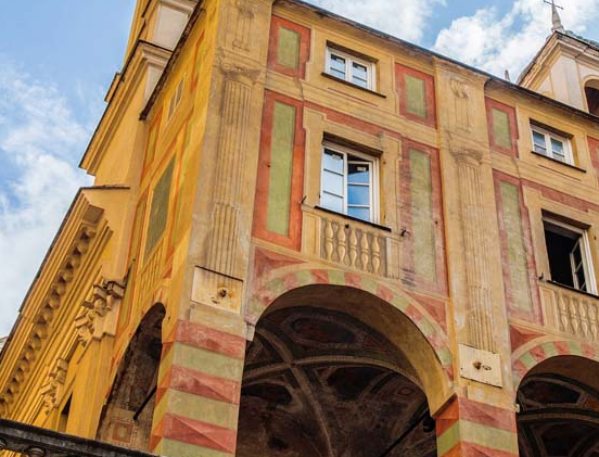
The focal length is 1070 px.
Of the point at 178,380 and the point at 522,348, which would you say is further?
the point at 522,348

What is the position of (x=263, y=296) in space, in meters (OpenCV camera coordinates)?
(-0.48, 0.90, 14.32)

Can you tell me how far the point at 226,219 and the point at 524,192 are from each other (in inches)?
226

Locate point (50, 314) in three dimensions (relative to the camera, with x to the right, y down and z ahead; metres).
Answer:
(-4.77, 1.64, 20.65)

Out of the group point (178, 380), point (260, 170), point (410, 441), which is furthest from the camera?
point (410, 441)

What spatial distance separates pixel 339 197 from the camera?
637 inches

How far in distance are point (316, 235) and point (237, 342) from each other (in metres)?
2.31

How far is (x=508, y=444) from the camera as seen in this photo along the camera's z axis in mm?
14571

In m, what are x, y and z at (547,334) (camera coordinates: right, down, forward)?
(3.70, 1.58, 16.16)

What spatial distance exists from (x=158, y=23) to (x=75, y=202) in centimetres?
477

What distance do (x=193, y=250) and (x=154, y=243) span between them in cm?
207

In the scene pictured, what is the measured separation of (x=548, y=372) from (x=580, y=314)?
1029 millimetres

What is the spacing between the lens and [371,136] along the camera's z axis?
55.8ft

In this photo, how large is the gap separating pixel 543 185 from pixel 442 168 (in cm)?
211

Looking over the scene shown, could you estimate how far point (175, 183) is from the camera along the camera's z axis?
16.0 metres

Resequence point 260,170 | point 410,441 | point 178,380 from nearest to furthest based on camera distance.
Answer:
1. point 178,380
2. point 260,170
3. point 410,441

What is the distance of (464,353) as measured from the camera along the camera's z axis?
49.6ft

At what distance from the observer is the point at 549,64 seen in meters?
26.7

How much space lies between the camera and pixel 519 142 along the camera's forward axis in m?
18.6

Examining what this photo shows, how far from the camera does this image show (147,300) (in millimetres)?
15338

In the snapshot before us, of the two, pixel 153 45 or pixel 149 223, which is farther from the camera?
pixel 153 45

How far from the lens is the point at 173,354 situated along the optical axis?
519 inches

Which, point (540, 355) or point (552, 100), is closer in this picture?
point (540, 355)
